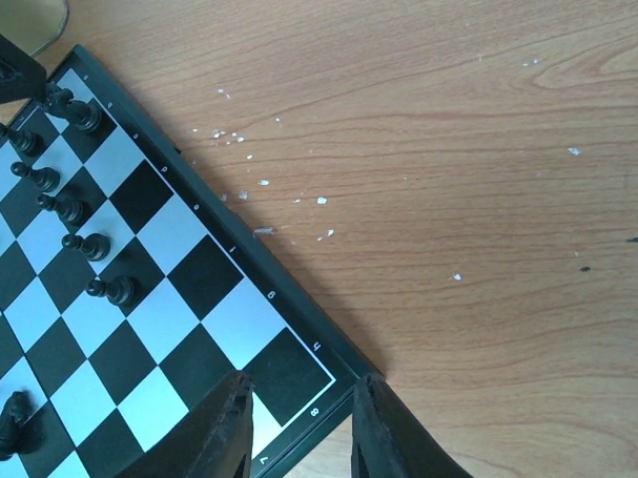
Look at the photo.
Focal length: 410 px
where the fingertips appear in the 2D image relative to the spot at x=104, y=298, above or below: Below.
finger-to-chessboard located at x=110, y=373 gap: 156 millimeters.
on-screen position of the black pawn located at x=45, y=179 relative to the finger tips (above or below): Above.
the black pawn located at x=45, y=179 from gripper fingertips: 224 millimeters.
